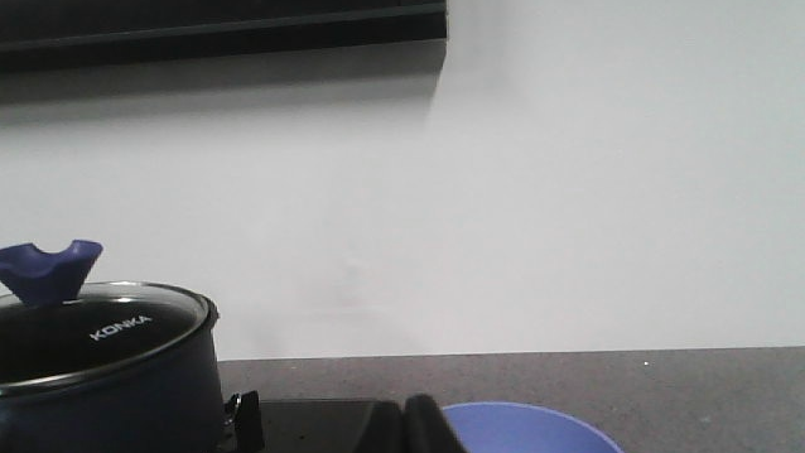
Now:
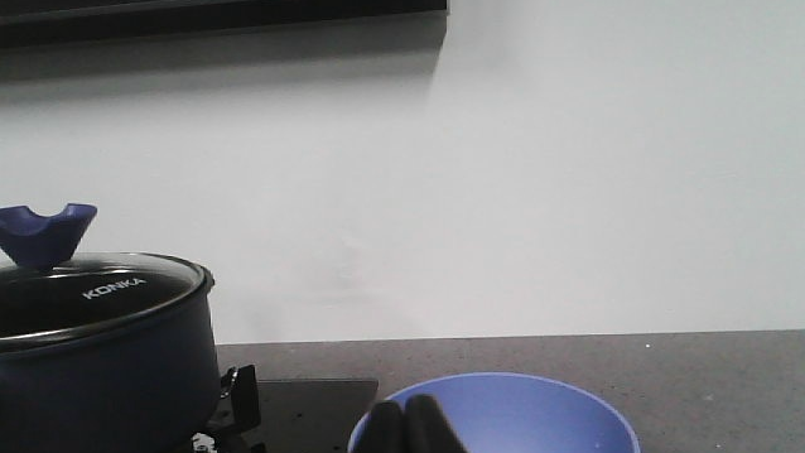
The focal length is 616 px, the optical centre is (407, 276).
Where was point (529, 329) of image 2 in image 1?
[528, 346]
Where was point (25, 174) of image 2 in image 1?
[28, 195]
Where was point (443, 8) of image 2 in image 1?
[443, 36]
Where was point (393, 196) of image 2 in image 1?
[393, 215]
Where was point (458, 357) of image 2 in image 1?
[459, 375]
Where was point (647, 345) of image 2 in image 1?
[646, 362]
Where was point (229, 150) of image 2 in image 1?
[230, 171]
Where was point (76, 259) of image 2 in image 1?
[82, 293]
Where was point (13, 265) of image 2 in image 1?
[19, 303]
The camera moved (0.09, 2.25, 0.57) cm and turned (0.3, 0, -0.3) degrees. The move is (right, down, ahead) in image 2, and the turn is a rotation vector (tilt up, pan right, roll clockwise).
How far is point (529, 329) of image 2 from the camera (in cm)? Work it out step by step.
Match in image 1: (528, 346)
Lens distortion: small
Without the rotation = (528, 346) rotated by (-0.3, 0, 0.3) degrees = (528, 350)
Shift in y = 350 − 329 = 21 px
Pixels from centre = 350 − 276 = 74 px
Depth = (focal length × move down − pixels from centre × move ahead) ÷ shift = (616 × 2.25 − 74 × 0.57) ÷ 21 = (1386 − 42.18) ÷ 21 = 1343.82 ÷ 21 = 64.0 cm
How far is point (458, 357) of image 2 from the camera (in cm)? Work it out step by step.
Match in image 1: (459, 375)
Lens distortion: small
Without the rotation = (459, 375) rotated by (-0.3, 0, 0.3) degrees = (459, 379)
Shift in y = 379 − 357 = 22 px
Pixels from centre = 379 − 276 = 103 px
Depth = (focal length × move down − pixels from centre × move ahead) ÷ shift = (616 × 2.25 − 103 × 0.57) ÷ 22 = (1386 − 58.71) ÷ 22 = 1327.29 ÷ 22 = 60.3 cm
